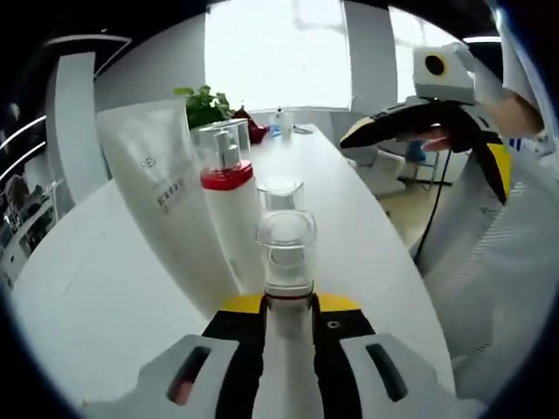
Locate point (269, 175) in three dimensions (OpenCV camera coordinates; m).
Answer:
(-0.037, -0.088, 0.480)

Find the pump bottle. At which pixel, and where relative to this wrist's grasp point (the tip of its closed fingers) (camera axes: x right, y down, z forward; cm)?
(230, 205), offset (-3.7, -5.3, 1.1)

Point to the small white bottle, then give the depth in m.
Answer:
(279, 195), 0.117 m

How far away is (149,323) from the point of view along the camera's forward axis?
137 mm

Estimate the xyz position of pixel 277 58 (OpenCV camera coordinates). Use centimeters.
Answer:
(-7.3, -179.3, 165.0)

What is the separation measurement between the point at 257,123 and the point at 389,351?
2.36 m

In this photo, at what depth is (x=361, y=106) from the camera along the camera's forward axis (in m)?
1.90

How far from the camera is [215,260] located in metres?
0.11

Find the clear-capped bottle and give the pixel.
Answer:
[286,253]

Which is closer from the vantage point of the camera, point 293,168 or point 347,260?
point 347,260

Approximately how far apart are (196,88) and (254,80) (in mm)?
753

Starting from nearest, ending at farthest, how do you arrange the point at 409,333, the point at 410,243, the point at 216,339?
the point at 216,339, the point at 409,333, the point at 410,243

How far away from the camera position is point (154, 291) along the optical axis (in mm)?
177

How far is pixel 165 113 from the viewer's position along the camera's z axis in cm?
6.8

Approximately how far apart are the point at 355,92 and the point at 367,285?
235.3cm

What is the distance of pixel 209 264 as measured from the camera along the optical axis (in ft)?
0.34

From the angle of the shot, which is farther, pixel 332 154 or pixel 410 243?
pixel 410 243

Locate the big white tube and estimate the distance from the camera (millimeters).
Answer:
(165, 192), 71 millimeters

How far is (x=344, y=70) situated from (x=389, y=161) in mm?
1339

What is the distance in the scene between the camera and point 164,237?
0.07 meters

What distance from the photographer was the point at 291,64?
169.3cm
